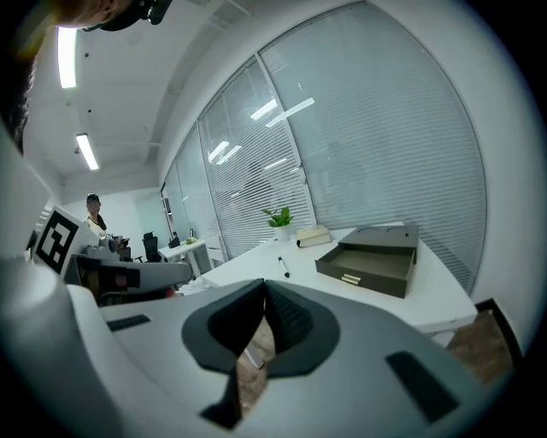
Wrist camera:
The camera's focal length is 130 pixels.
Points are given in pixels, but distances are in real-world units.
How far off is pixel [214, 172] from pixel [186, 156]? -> A string stretched from pixel [186, 156] to pixel [214, 172] would measure 84 cm.
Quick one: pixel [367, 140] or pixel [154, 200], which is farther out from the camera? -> Of the two, pixel [154, 200] and pixel [367, 140], the farther is pixel [154, 200].
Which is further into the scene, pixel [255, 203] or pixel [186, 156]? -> Comparing pixel [186, 156] and pixel [255, 203], the more distant object is pixel [186, 156].
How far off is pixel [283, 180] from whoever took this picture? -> Measured from the camera, pixel [283, 180] is 85 cm away.
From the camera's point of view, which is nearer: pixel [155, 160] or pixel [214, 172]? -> Of pixel [155, 160] and pixel [214, 172], the one in front from the camera's view is pixel [214, 172].
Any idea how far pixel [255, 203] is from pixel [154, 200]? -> Taking depth into account, pixel [255, 203] and pixel [154, 200] are 349 cm apart.
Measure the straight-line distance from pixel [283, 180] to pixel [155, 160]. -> The straight-line distance between pixel [283, 180] and pixel [155, 160] is 405 cm.
